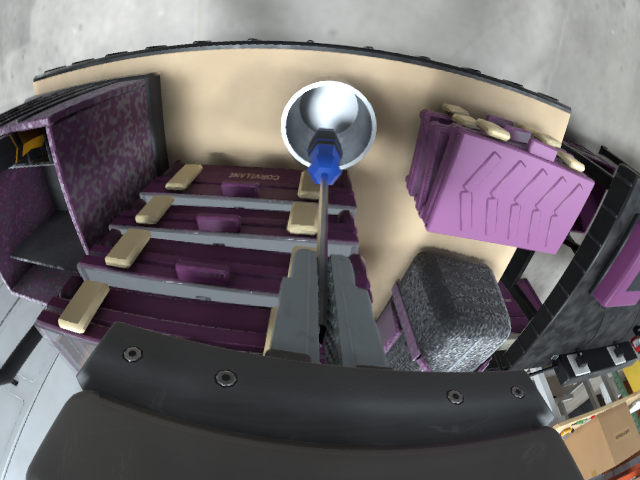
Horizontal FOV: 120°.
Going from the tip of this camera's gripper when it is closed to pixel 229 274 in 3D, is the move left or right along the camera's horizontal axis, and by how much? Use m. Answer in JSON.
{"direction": "left", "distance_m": 0.065}

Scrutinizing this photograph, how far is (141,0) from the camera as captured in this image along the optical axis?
2.565 feet

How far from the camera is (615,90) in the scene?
33.80 inches

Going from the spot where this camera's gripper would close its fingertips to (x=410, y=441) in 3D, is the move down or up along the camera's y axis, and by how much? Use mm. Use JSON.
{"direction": "down", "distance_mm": 24}

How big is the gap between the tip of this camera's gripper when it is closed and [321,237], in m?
0.018

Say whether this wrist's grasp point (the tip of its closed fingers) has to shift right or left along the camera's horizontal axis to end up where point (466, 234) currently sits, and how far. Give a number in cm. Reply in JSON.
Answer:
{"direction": "right", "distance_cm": 15.6}

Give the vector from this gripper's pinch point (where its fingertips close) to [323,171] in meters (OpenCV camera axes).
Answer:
(0.003, -0.067, 0.076)

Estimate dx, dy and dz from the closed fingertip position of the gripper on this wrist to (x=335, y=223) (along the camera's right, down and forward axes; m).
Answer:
(0.015, -0.030, 0.133)

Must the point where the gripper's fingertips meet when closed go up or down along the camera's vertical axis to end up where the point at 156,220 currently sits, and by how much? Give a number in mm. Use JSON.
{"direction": "up", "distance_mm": 33}

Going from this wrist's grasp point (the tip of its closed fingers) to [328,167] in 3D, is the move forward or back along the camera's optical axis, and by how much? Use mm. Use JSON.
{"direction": "forward", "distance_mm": 75}

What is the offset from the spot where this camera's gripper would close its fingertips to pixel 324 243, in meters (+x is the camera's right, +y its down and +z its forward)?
(0.002, -0.013, 0.004)

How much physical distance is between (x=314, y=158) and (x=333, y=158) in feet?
0.078

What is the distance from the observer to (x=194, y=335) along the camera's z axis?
17.3cm

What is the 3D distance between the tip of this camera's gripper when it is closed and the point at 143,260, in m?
0.160

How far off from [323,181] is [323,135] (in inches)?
3.06

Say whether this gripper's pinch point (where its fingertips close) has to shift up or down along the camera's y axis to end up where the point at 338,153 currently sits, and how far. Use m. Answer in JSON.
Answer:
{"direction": "up", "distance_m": 0.090}

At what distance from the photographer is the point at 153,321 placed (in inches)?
6.96

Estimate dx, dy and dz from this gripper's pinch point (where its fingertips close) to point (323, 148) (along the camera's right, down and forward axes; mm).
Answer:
(3, -92, 99)

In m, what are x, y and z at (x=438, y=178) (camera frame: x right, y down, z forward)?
(0.117, -0.061, 0.283)
